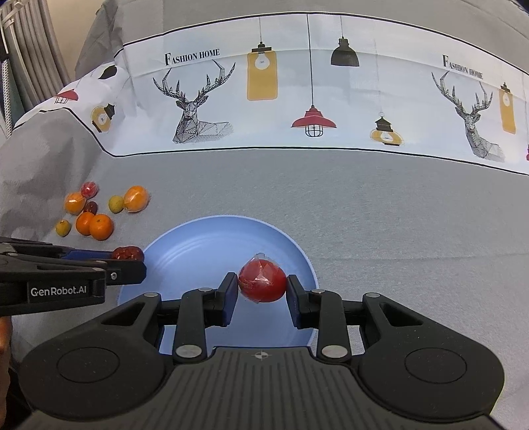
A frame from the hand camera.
**Which is it in the photo: is the red fruit near (261, 279) to the left or to the right of the orange near (101, 226)?**
right

**The blue plate near (195, 254) is where the red fruit near (261, 279) needs to go. Does it have to move closer to the camera or farther from the camera?**
farther

**Is the red fruit near (261, 279) narrower than 65 millimeters or not? (Y/N)**
Y

**Is the orange near (101, 226) a place that the red fruit near (261, 279) reaches by moving closer to the camera or farther from the camera?**
farther

**Taking the blue plate near (195, 254) as the fixed target, in which direction, right or left, must the orange near (101, 226) travel within the frame?**
right

